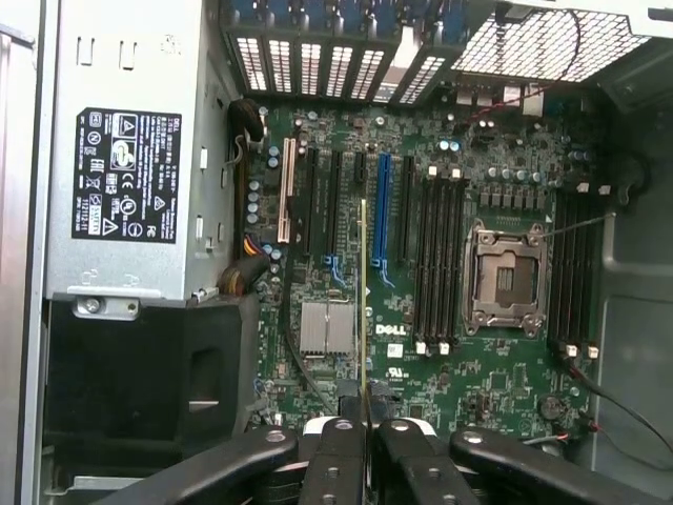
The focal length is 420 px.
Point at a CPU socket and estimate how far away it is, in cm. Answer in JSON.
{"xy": [506, 263], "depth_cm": 36.6}
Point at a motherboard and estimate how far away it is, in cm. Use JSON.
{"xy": [475, 286], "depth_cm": 36.3}
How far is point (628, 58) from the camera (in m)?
0.29
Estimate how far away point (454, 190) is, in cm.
35.9
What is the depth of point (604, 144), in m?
0.37
